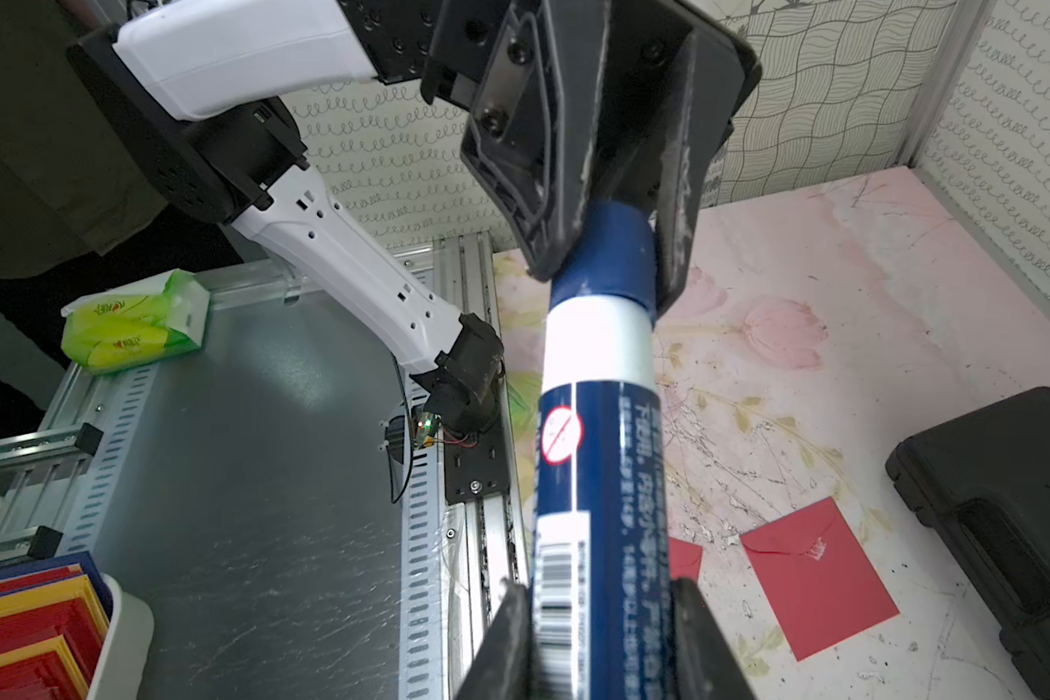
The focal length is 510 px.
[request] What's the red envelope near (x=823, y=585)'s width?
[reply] 107 millimeters
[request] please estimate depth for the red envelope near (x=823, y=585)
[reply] 490 millimeters
